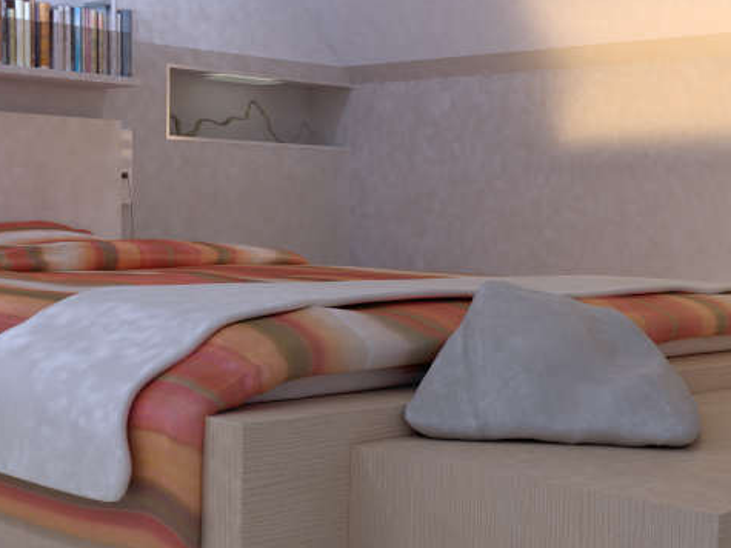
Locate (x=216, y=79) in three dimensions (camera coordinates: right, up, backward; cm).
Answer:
(-64, 83, -592)

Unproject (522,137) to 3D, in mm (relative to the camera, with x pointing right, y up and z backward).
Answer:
(634, 548, -5523)

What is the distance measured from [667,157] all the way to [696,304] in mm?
2137

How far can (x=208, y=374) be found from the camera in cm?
204

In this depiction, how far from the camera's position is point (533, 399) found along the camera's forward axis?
83.3 inches

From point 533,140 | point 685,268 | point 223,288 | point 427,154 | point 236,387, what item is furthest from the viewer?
point 427,154

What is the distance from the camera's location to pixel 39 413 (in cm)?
219

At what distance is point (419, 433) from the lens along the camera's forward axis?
7.18 feet

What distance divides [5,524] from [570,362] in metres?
1.03

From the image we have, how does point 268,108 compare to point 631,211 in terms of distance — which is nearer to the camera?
point 631,211

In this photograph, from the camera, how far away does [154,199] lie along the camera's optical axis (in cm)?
549

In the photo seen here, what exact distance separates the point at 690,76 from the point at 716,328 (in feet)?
7.20

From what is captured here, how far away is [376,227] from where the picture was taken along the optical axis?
20.1ft

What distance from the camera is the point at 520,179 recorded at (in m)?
5.53

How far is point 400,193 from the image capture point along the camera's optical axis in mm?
6019

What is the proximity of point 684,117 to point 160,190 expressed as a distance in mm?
2062

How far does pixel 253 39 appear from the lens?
19.1 ft

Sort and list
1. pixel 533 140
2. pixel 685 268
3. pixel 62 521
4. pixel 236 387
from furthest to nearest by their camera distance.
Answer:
pixel 533 140
pixel 685 268
pixel 62 521
pixel 236 387

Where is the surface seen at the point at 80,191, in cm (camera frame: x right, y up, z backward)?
(-106, 30, -513)

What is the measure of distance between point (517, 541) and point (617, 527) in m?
0.17

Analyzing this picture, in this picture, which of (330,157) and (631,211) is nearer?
(631,211)

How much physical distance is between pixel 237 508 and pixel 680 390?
0.76 meters

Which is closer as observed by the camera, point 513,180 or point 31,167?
point 31,167
